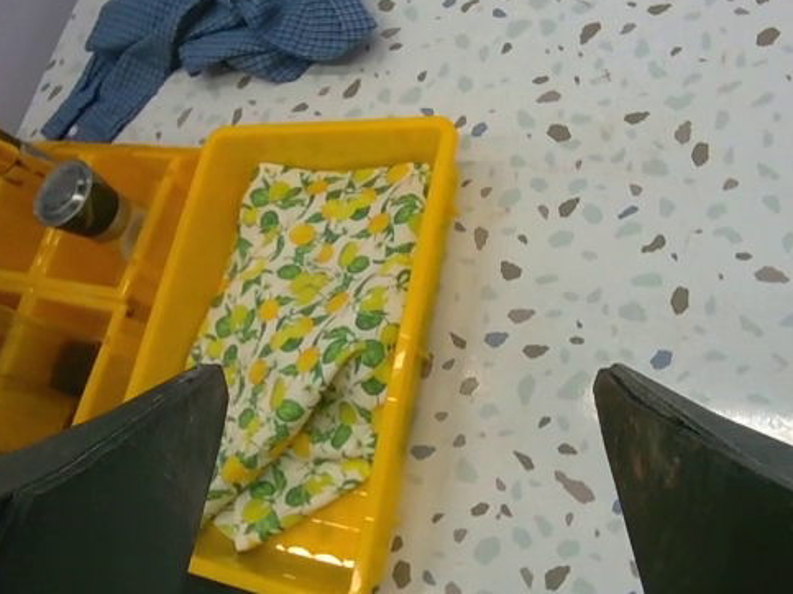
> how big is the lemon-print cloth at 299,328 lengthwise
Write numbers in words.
Thirty-two centimetres
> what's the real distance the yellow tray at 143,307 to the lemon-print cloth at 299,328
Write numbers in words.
Fifteen centimetres
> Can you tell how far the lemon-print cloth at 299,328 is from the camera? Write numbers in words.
Fifty-one centimetres
